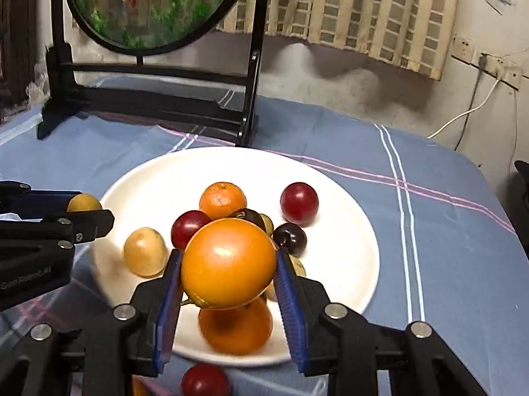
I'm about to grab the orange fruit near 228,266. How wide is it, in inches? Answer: 1.4 in.
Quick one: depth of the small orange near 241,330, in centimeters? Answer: 14.7 cm.
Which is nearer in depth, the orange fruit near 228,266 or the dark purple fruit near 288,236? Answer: The orange fruit.
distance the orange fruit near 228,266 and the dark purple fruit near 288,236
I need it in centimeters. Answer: 15.4 cm.
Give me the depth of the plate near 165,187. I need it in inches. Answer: 12.2 in.
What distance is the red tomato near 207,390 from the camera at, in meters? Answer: 0.140 m.
